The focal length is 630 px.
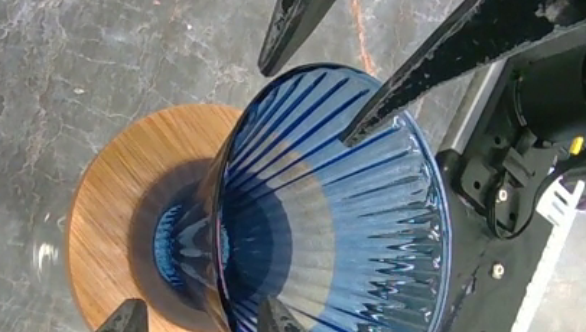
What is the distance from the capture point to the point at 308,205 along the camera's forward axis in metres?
0.220

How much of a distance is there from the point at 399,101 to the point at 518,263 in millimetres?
364

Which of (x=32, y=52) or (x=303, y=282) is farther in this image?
(x=32, y=52)

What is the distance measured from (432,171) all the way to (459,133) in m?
0.285

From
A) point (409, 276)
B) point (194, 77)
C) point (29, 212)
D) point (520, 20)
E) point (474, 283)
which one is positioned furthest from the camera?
point (474, 283)

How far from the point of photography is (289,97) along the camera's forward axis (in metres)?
0.180

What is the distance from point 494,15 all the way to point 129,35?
0.886ft

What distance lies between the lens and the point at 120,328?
0.372 feet

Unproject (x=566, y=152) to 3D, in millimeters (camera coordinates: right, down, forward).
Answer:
(211, -9, 524)

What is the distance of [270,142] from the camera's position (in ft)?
0.647

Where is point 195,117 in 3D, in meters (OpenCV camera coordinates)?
(-0.034, -0.017, 0.218)

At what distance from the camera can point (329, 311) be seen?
0.211 m

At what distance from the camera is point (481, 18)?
0.134 m

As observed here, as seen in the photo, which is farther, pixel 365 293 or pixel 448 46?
pixel 365 293

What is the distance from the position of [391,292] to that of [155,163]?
8.9 centimetres

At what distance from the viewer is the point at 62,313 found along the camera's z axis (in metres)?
0.318

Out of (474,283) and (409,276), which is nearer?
(409,276)

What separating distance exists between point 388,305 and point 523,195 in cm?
31.7

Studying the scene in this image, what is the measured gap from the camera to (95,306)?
190mm

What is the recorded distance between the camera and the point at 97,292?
19.1 centimetres

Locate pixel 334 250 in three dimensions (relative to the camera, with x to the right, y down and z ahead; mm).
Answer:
(14, 30, 219)

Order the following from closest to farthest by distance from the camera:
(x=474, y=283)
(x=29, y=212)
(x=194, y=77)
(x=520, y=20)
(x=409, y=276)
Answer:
(x=520, y=20), (x=409, y=276), (x=29, y=212), (x=194, y=77), (x=474, y=283)

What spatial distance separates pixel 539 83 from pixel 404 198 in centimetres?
31.0
